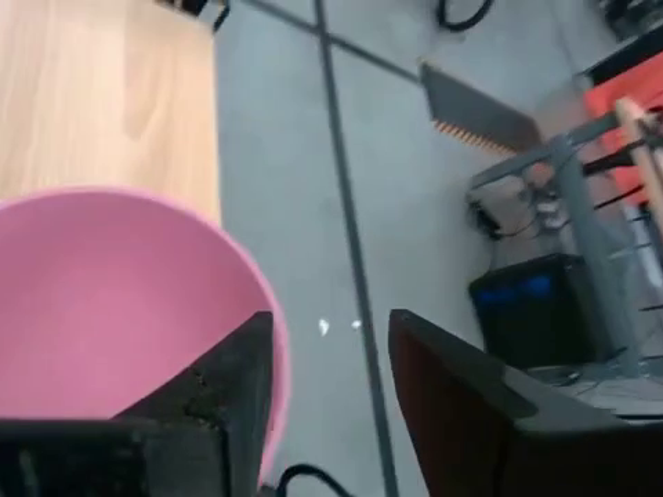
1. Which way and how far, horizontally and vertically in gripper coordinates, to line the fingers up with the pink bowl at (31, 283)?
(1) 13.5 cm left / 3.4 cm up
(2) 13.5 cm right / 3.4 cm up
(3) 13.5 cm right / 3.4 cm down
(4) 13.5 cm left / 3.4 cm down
(4) 13.5 cm left / 3.4 cm down
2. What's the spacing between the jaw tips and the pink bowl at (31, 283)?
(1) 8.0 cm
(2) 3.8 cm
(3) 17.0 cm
(3) 17.0 cm
